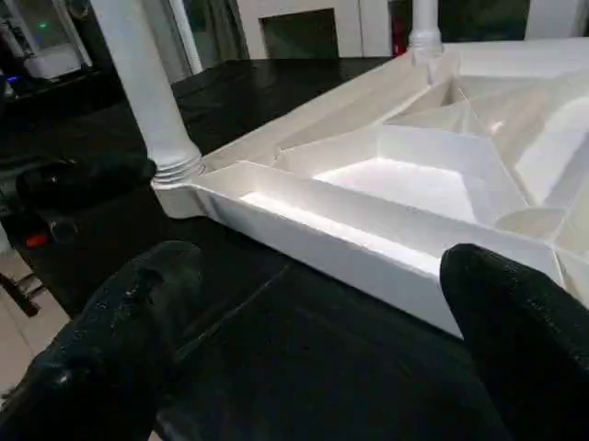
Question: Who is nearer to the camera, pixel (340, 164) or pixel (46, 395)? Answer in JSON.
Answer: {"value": "pixel (46, 395)"}

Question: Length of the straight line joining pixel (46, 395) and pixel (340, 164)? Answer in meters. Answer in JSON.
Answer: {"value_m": 0.349}

